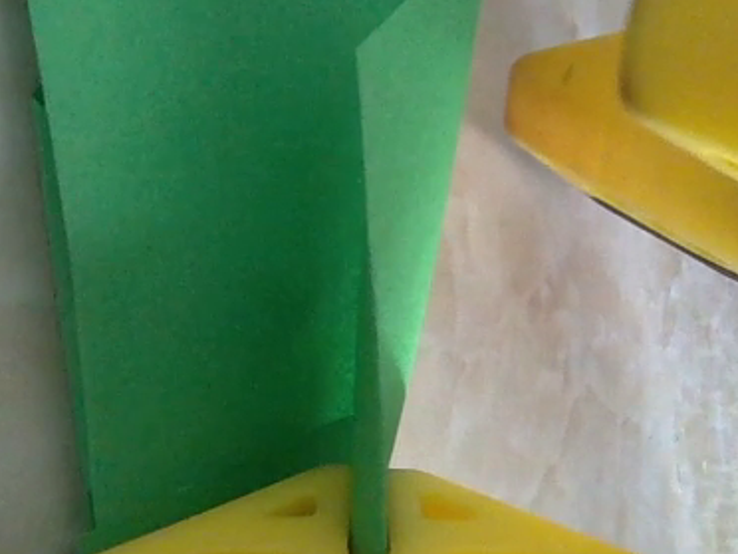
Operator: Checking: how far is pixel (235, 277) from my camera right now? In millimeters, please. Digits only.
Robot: 100
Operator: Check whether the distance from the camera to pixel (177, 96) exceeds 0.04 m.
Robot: yes
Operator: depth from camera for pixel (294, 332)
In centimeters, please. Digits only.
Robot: 11
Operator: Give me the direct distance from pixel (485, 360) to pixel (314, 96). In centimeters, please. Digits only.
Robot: 7
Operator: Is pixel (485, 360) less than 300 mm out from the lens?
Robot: yes
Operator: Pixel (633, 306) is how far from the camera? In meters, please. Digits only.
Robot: 0.25
